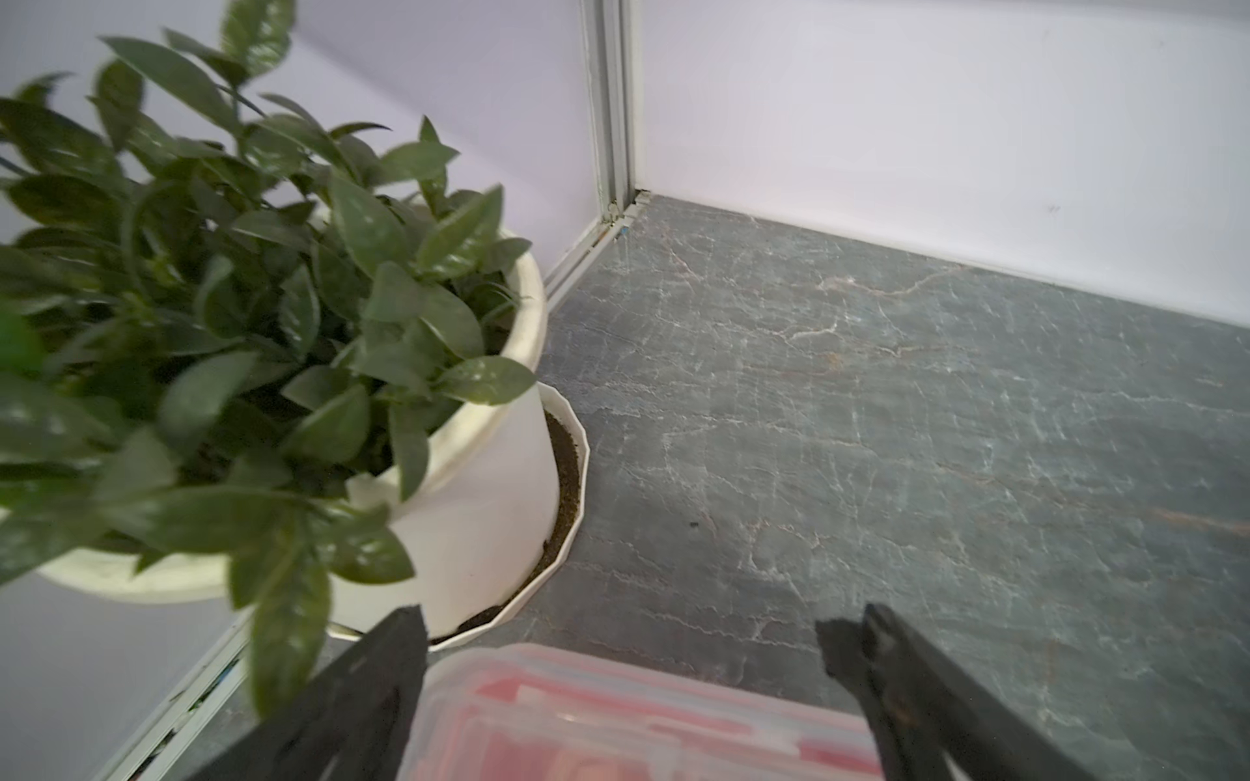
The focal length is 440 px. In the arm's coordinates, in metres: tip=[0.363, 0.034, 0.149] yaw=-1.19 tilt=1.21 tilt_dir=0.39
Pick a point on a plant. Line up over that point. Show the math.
Plant: at (202, 304)
Going straight down, the gripper lands at: (636, 725)
Error right in the picture ≈ -0.092 m
Error up in the picture ≈ 0.050 m
Picture right, in the arm's axes = (cos(yaw), sin(yaw)) = (cos(-1.19), sin(-1.19)) = (0.372, -0.928)
Picture up, in the arm's axes = (-sin(yaw), cos(yaw)) = (0.928, 0.372)
Move = error right × picture right + error up × picture up = -0.092 × (0.372, -0.928) + 0.050 × (0.928, 0.372) = (0.012, 0.104) m
Goal = tip + move = (0.363, 0.034) + (0.012, 0.104) = (0.375, 0.138) m
Length of the move = √(0.012² + 0.104²) = 0.105 m
Lined up before the move (within 0.02 m)? 0.105 ≥ 0.02, so no
